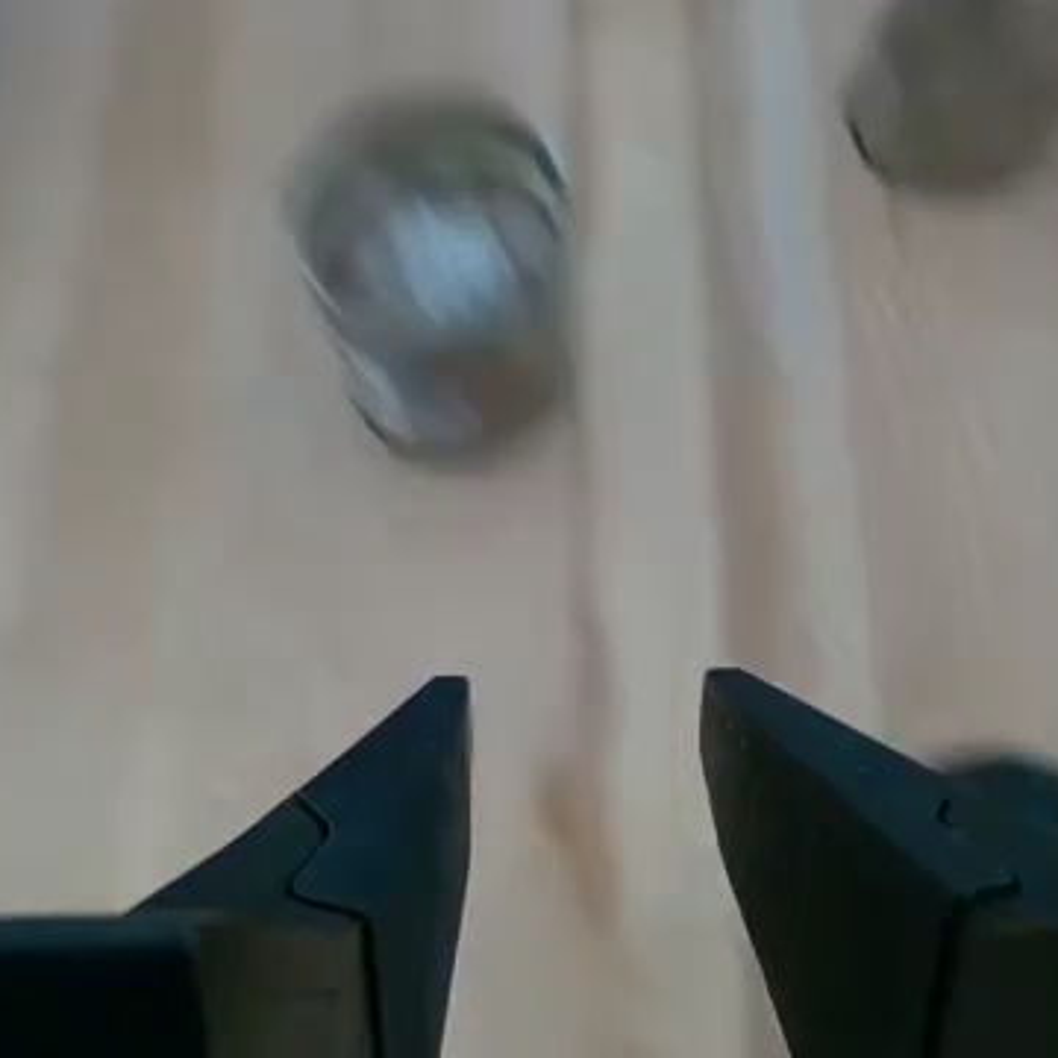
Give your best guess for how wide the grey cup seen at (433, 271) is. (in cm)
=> 6.8
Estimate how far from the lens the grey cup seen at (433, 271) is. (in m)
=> 0.250
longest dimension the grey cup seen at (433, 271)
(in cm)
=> 11.1
